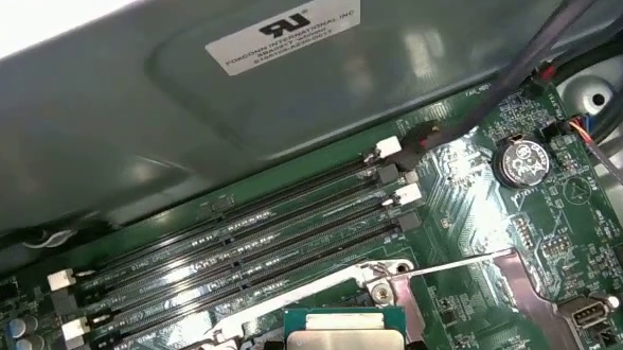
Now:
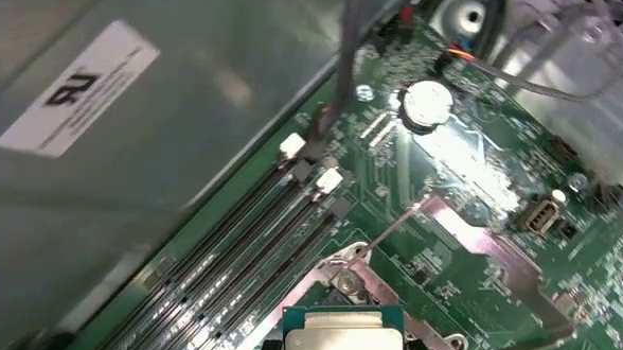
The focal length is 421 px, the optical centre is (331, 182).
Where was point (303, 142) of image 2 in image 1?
[399, 148]
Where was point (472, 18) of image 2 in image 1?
[596, 100]
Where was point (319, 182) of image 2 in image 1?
[399, 191]
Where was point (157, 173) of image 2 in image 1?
[273, 121]
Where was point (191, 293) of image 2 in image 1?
[235, 238]
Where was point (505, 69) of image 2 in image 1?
[611, 161]
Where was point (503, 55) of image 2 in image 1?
[611, 147]
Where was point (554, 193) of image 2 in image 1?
[611, 298]
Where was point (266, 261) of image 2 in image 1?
[315, 239]
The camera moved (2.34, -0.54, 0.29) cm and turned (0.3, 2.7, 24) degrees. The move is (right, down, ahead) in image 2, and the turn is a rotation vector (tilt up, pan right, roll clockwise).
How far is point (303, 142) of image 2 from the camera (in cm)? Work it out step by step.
Match in image 1: (399, 148)
Lens distortion: small
Corrected for the turn = (399, 148) rotated by (-0.3, -2.7, -24) degrees = (360, 130)
Disparity in x = 360 - 303 = 57 px
Pixels from centre = 360 - 331 = 29 px
Depth = (focal length * move right - pixels from centre * move ahead) / disparity = (421 * 2.34 - 29 * 0.29) / 57 = (985.14 - 8.41) / 57 = 976.73 / 57 = 17.1 cm
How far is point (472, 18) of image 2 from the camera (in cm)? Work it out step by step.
Match in image 1: (596, 100)
Lens distortion: small
Corrected for the turn = (596, 100) rotated by (-0.3, -2.7, -24) degrees = (516, 10)
Disparity in x = 516 - 472 = 44 px
Pixels from centre = 516 - 331 = 185 px
Depth = (focal length * move right - pixels from centre * move ahead) / disparity = (421 * 2.34 - 185 * 0.29) / 44 = (985.14 - 53.65) / 44 = 931.49 / 44 = 21.2 cm
